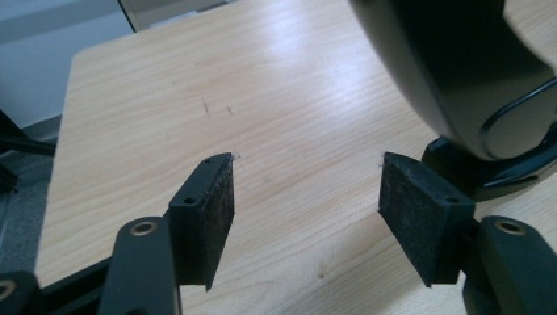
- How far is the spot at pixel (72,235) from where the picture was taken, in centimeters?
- 20cm
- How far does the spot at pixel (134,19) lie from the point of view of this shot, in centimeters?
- 124cm
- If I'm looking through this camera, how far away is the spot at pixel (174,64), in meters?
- 0.36m
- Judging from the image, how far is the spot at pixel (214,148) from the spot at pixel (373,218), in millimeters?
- 139mm
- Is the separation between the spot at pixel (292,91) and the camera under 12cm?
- No
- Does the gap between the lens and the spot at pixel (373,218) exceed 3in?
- Yes
